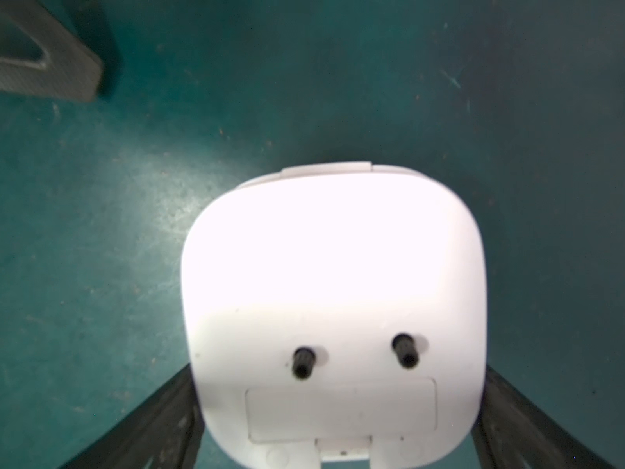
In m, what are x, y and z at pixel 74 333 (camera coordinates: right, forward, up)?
(-0.114, 0.134, -0.044)

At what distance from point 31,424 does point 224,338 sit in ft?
0.479

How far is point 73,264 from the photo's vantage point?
129mm

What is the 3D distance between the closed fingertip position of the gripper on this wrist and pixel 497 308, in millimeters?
84

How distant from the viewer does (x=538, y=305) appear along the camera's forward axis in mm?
116

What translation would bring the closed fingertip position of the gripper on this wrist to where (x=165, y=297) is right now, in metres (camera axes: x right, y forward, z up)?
(-0.075, 0.033, 0.022)

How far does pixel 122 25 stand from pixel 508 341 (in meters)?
0.214

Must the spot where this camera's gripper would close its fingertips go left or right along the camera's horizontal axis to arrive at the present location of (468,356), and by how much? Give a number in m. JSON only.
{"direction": "right", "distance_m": 0.039}

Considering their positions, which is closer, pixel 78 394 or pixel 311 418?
pixel 311 418

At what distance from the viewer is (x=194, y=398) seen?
0.305 feet

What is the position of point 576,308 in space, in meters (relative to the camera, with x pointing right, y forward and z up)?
(0.123, 0.115, -0.032)

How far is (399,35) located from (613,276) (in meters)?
0.139

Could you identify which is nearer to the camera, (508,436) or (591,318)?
(508,436)

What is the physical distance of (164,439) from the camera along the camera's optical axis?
7.9 centimetres

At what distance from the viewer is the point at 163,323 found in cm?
13.0

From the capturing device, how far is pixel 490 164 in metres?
0.109

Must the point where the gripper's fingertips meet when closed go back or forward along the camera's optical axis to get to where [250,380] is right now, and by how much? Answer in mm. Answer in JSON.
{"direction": "back", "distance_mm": 17}

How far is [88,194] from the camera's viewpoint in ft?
0.406

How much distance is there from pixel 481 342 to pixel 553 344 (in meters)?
0.081

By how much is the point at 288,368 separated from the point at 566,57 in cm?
15.5

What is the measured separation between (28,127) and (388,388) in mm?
175

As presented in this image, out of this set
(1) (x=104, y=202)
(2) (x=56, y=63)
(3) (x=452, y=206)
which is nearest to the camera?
(3) (x=452, y=206)

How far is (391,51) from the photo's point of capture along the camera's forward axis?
0.106 m

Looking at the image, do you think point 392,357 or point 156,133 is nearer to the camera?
point 392,357

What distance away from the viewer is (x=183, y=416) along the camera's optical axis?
0.085 meters

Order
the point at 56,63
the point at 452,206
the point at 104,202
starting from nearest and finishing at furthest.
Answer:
the point at 452,206
the point at 56,63
the point at 104,202

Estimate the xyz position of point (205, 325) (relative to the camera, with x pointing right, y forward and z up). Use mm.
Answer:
(-30, 78, -24)
